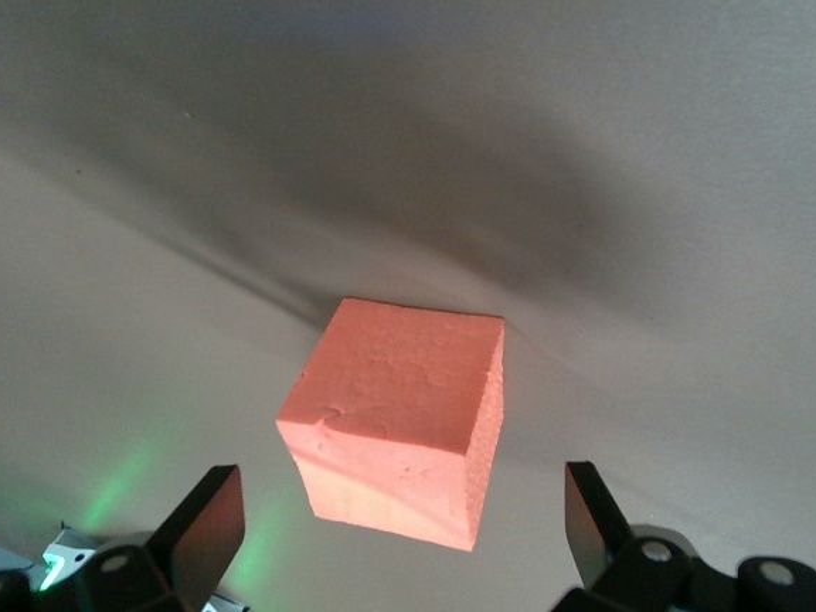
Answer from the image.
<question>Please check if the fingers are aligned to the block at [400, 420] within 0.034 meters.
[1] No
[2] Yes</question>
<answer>2</answer>
